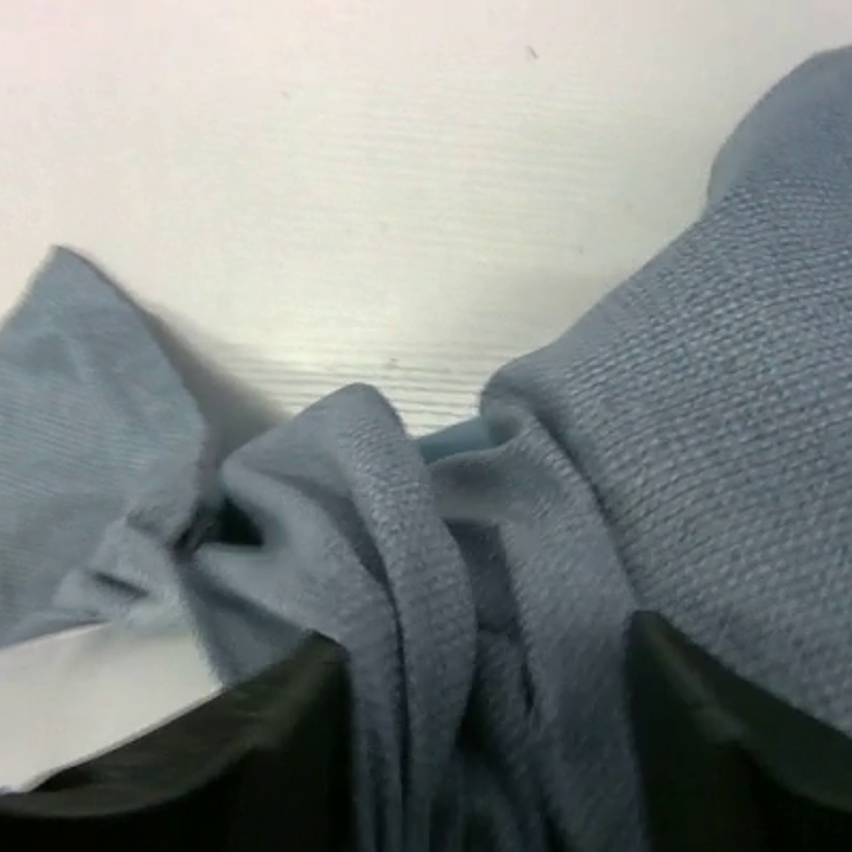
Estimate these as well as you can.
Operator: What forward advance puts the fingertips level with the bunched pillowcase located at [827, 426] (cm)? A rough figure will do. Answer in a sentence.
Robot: The forward offset of the bunched pillowcase located at [827, 426] from the gripper's fingertips along the approach axis is 5 centimeters.
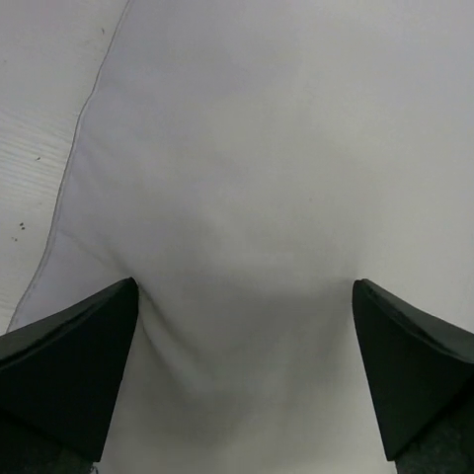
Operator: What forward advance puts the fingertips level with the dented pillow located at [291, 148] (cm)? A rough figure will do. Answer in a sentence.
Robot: The forward offset of the dented pillow located at [291, 148] from the gripper's fingertips along the approach axis is 5 centimeters.
